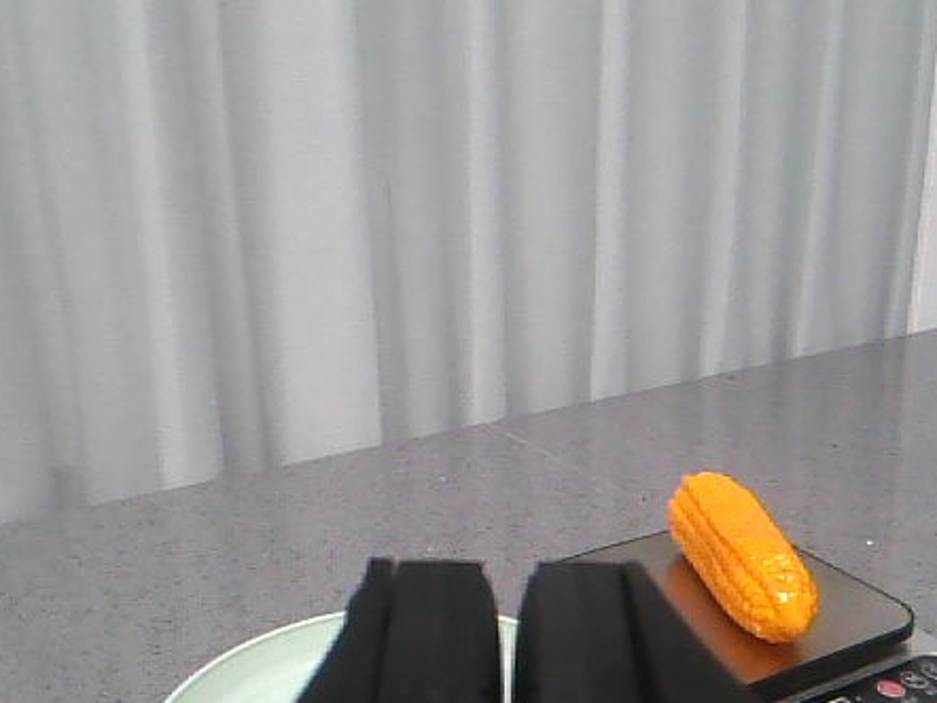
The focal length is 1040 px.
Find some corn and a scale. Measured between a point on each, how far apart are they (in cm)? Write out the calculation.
Corn: at (726, 530), depth ≈ 50.3 cm
Scale: at (876, 693), depth ≈ 46.0 cm
Gap in the image plane ≈ 8.7 cm
Depth gap = 50.3 − 46.0 = 4.3 cm
Straight-line distance = √(gap in the image plane² + depth gap²) = √(8.7² + 4.3²) = 9.7 cm
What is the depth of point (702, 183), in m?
1.004
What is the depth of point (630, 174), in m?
0.949
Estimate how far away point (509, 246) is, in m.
0.902
